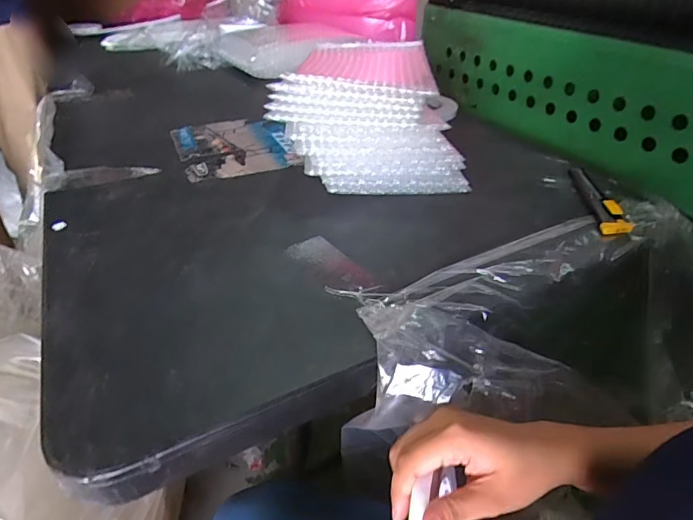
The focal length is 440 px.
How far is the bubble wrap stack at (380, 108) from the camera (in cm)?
51.9
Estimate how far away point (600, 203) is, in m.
0.56
